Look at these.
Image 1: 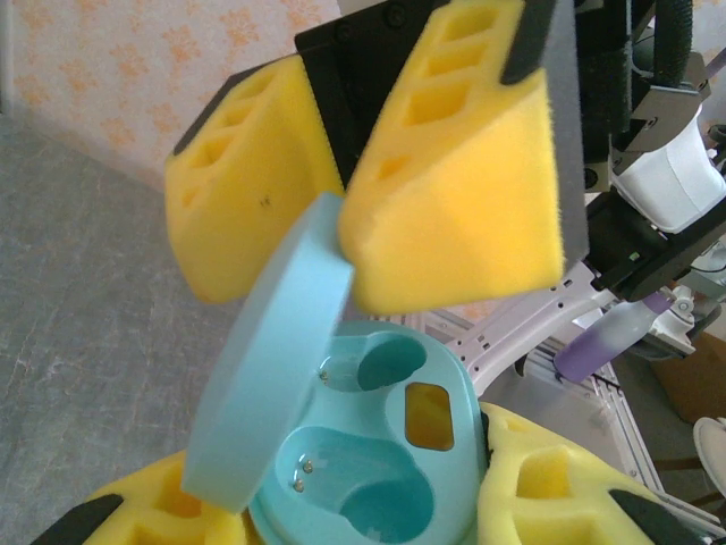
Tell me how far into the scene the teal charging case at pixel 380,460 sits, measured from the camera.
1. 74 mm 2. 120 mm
1.
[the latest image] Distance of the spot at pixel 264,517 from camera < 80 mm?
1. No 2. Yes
2.
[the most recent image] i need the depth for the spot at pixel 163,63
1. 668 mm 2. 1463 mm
1.
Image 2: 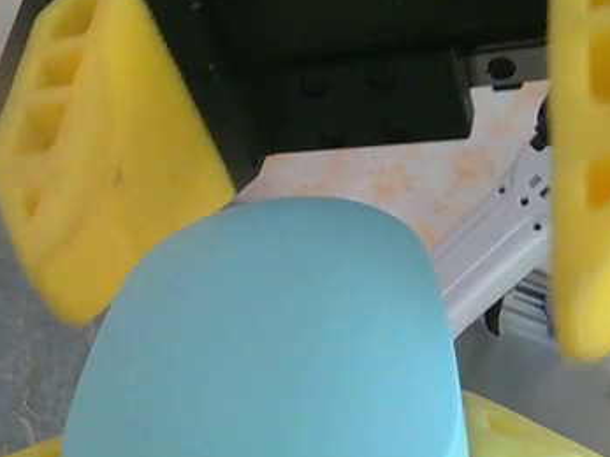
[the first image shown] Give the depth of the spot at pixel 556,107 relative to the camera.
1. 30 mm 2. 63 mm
2.
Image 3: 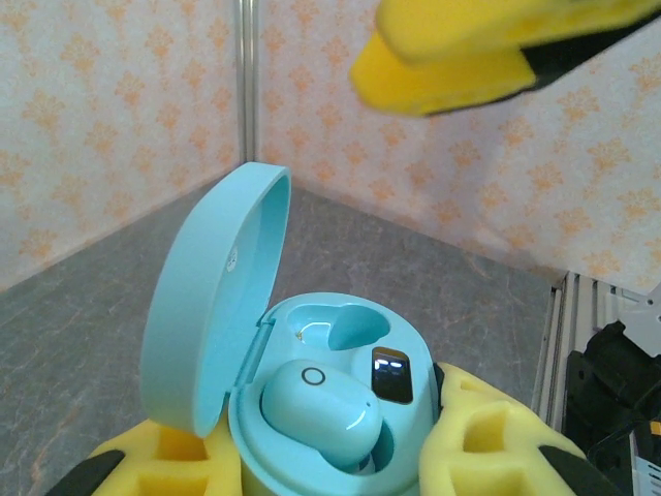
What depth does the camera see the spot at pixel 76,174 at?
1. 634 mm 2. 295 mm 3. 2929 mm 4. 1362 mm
1.
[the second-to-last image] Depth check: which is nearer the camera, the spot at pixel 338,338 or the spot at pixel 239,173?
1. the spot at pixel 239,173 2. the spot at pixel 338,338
2.
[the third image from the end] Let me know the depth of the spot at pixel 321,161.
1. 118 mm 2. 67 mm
1.
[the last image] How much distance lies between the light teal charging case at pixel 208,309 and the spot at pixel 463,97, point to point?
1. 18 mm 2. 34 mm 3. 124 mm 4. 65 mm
3.
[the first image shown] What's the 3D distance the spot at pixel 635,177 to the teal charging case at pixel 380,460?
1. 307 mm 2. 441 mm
1.
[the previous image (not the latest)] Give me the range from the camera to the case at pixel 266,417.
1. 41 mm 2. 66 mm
2.
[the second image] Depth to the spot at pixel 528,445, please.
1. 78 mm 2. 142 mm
1.
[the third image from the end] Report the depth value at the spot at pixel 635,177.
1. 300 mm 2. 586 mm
1.
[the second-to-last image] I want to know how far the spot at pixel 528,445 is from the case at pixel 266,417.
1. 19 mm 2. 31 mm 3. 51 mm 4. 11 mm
2.
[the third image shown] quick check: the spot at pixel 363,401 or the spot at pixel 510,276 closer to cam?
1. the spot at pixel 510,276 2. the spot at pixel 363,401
2.
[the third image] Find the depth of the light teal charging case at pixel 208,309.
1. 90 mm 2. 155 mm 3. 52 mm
3.
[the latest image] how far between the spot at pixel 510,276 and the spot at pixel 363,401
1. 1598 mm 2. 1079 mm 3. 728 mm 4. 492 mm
3.
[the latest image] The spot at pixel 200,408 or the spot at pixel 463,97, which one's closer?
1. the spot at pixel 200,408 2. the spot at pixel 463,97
1.
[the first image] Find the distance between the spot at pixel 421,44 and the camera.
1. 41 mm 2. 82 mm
2.
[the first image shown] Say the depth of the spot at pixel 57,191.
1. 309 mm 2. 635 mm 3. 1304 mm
2.
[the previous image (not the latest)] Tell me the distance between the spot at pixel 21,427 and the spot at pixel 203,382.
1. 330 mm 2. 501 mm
2.
